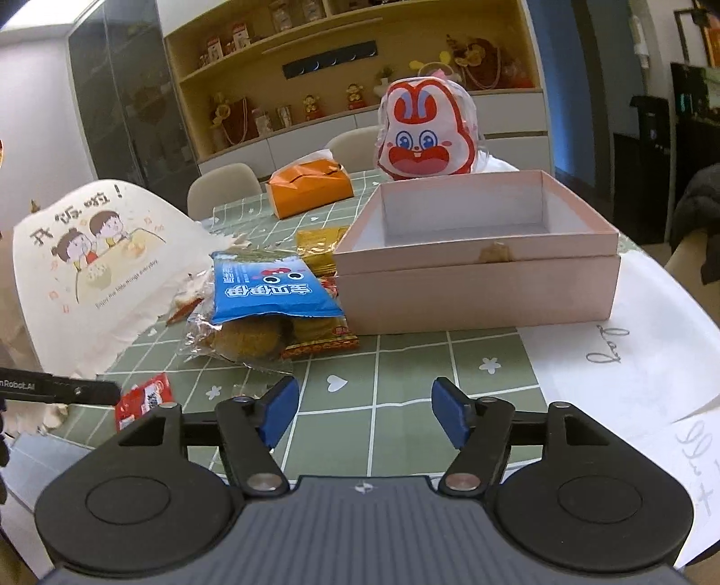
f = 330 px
Prompt: Find how much deeper the orange tissue box at (311, 189) is than the white paper bag at (99, 261) in this image. Answer in a sentence.
Response: It's 247 mm deeper.

Prompt: Need depth of the blue packet at (270, 288) from the camera. Tell me briefly.
Response: 248 mm or so.

Prompt: how far is it the white paper bag at (99, 261) to the open pink box at (477, 288)
Tell me briefly.
Response: Straight line: 455 mm.

Prompt: Quick one: depth of the open pink box at (477, 288)? Answer in a sentence.
Response: Its depth is about 217 mm.

Prompt: What's the range from the camera to the spot at pixel (501, 80)? Tell me briefly.
Response: 1265 mm, roughly.

